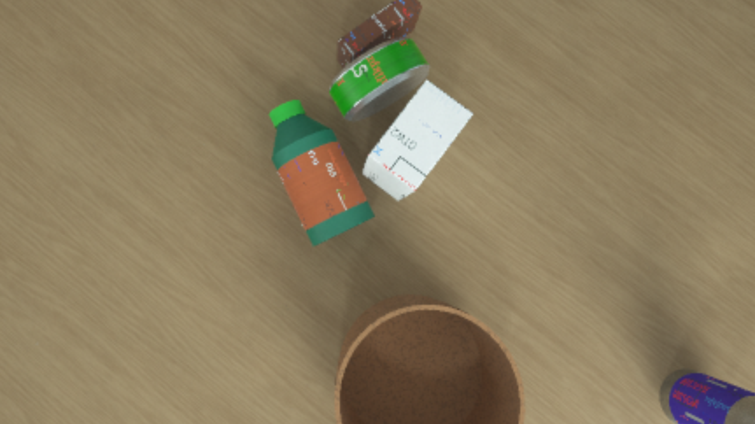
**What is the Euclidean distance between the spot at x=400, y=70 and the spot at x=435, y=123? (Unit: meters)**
0.063 m

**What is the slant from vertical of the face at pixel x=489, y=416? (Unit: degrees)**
2°

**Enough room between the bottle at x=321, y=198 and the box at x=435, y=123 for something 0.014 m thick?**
No

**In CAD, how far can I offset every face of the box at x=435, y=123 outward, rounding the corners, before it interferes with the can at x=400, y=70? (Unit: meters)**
0.015 m

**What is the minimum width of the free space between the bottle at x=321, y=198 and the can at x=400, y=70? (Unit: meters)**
0.015 m

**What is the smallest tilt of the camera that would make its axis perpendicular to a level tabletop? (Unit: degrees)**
5°

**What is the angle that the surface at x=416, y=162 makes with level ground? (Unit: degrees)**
0°

